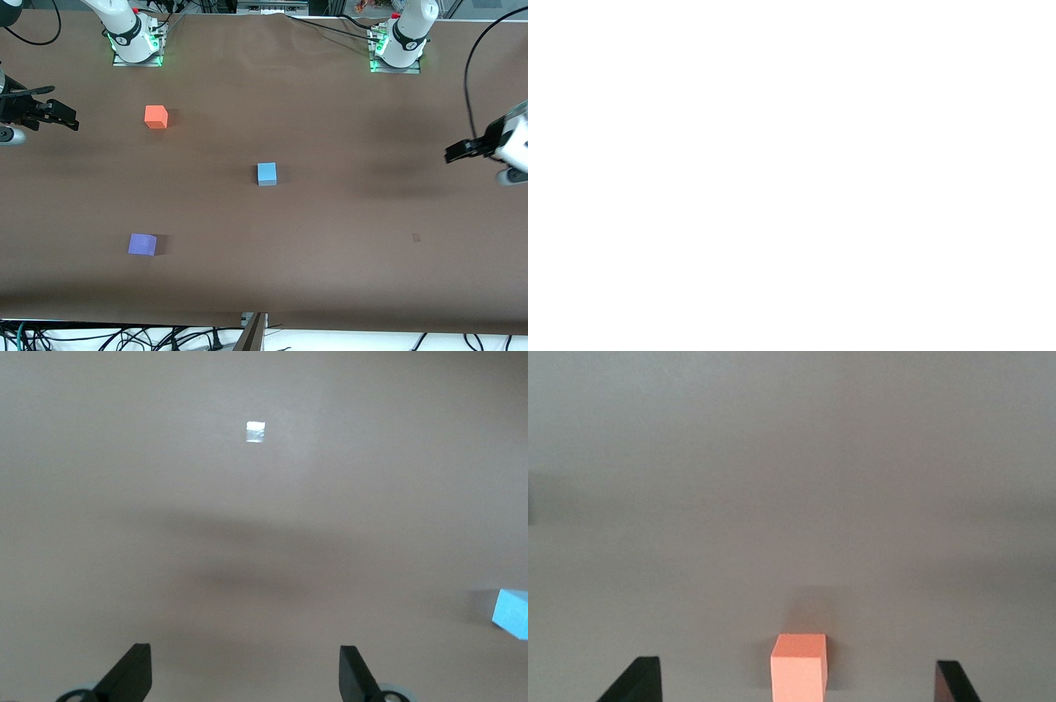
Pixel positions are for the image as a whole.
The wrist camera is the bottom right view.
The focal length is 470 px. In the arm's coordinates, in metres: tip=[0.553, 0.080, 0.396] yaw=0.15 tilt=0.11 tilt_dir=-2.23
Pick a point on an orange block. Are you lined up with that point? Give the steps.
Orange block: at (800, 669)
Where the gripper would land: (846, 486)
Offset right in the image ≈ -0.054 m
Offset up in the image ≈ -0.211 m
Image right, in the arm's axes = (cos(yaw), sin(yaw)) = (cos(0.15), sin(0.15)) = (0.989, 0.149)
Image up, in the arm's axes = (-sin(yaw), cos(yaw)) = (-0.149, 0.989)
Move = offset right * image right + offset up * image up = -0.054 * (0.989, 0.149) + (-0.211) * (-0.149, 0.989) = (-0.022, -0.217) m
Target = tip + move = (0.553, 0.080) + (-0.022, -0.217) = (0.531, -0.137) m
Length of the move = sqrt((-0.022)^2 + (-0.217)^2) = 0.218 m
Lined up (within 0.02 m)? 0.218 >= 0.02, so no
